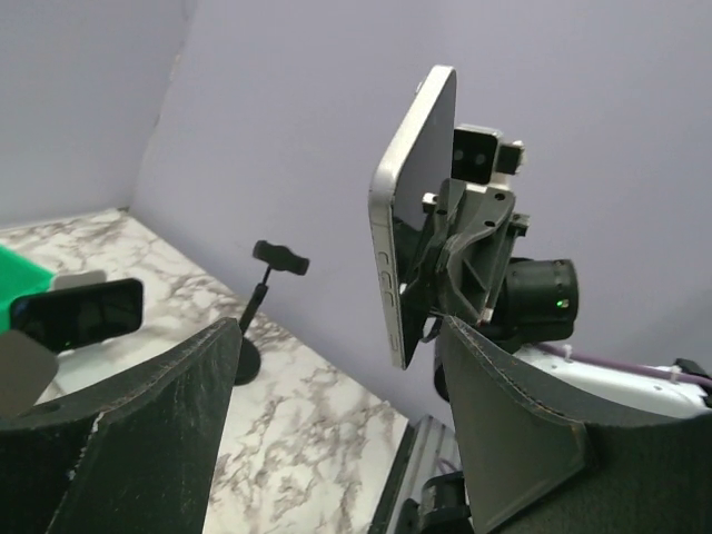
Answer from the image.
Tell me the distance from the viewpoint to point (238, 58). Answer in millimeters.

756 mm.

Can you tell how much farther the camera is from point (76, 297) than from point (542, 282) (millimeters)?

143 mm.

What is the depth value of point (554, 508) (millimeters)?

67 mm.

